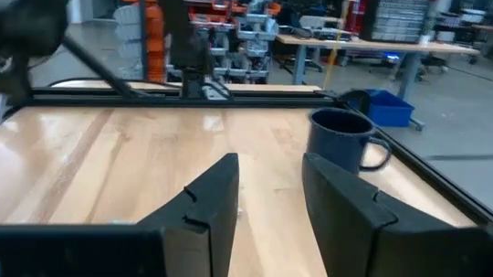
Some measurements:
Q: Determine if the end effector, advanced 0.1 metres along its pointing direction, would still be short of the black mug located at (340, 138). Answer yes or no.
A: yes
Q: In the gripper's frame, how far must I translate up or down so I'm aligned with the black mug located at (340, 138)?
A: 0.123 metres down
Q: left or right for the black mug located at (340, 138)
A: right
